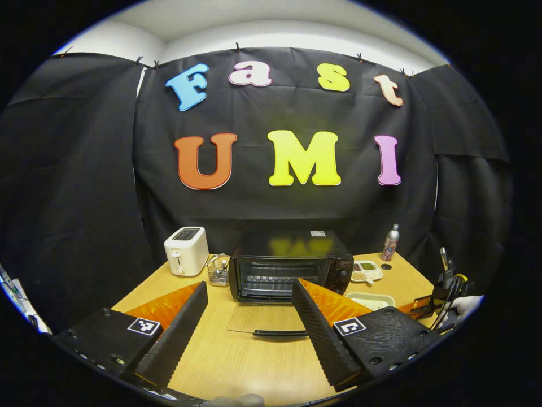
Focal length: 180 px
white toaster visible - 1.
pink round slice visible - 0.
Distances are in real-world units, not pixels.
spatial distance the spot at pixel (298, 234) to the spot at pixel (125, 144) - 898 millimeters.
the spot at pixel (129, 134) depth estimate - 624 millimeters.
